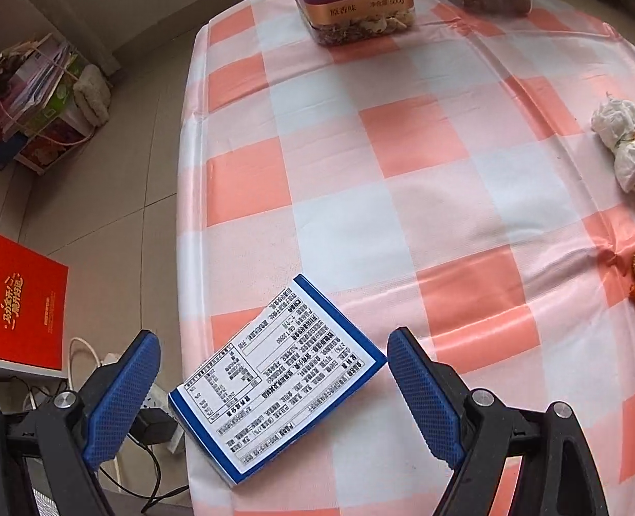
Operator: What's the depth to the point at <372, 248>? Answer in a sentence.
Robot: From the viewpoint of this photo, the point at <372, 248> is 16.2 cm away.
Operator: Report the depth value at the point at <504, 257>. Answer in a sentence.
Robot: Measured from the camera, the point at <504, 257> is 14.4 cm away.
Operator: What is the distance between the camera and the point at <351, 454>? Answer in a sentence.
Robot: Measured from the camera, the point at <351, 454> is 12.9 cm away.
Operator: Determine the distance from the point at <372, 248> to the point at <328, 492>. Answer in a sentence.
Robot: The distance separating the point at <372, 248> and the point at <328, 492> is roughly 12.6 cm.
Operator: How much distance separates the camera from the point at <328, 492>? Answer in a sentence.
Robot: From the viewpoint of this photo, the point at <328, 492> is 12.4 cm away.
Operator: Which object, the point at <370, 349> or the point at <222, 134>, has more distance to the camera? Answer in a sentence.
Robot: Out of the point at <370, 349> and the point at <222, 134>, the one further from the camera is the point at <222, 134>.
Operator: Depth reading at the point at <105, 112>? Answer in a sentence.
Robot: The point at <105, 112> lies at roughly 74.2 cm from the camera.
